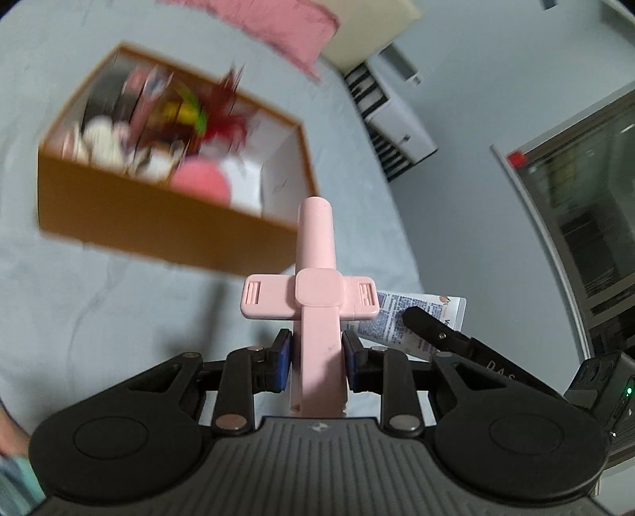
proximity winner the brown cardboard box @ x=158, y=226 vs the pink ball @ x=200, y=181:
the brown cardboard box
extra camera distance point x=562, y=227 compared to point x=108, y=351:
89.6 cm
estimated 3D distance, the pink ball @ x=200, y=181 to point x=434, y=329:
26.0 cm
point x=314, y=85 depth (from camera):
88.6 cm
